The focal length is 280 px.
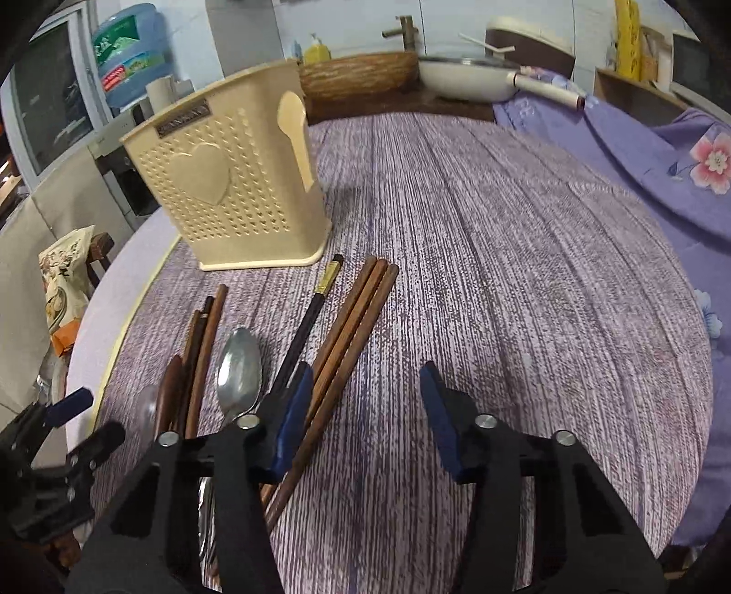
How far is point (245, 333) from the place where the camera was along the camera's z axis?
0.542 ft

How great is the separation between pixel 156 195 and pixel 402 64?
0.730 metres

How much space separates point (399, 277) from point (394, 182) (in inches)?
5.80

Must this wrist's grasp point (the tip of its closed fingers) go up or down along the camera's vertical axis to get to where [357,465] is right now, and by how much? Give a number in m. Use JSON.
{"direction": "down", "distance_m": 0.050}

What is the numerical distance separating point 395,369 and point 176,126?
8.31 inches

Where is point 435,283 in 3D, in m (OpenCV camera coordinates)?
(0.049, -0.008, 0.193)

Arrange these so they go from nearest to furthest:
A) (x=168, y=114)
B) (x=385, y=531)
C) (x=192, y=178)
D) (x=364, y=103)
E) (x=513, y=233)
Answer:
(x=385, y=531), (x=168, y=114), (x=192, y=178), (x=513, y=233), (x=364, y=103)

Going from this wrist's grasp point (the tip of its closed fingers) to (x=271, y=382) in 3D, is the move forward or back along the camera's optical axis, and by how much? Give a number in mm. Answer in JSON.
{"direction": "forward", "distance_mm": 33}

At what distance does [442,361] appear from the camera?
0.155 m

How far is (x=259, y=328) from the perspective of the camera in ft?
0.627

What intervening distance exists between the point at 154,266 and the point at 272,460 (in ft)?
1.063

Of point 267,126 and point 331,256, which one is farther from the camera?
point 331,256

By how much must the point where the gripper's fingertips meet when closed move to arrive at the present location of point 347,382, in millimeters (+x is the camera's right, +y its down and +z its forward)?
(-11, 14, 27)

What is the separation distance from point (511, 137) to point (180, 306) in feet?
1.714

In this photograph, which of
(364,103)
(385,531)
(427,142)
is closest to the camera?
(385,531)

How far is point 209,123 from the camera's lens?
0.131 metres

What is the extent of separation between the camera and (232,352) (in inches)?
6.05

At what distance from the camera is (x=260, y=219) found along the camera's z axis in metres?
0.195

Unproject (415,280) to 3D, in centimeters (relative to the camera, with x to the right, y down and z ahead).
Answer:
(3.5, -1.0, 19.8)

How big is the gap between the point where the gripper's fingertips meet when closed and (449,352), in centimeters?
5.6

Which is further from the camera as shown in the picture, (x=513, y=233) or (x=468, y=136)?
(x=468, y=136)

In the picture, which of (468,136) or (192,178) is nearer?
(192,178)

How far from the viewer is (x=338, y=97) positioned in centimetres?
64.4

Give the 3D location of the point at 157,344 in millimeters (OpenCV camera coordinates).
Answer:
(-182, 44, 195)

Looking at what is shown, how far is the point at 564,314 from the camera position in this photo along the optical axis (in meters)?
0.159

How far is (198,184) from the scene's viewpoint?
168 millimetres

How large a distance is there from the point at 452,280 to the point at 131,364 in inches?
11.16
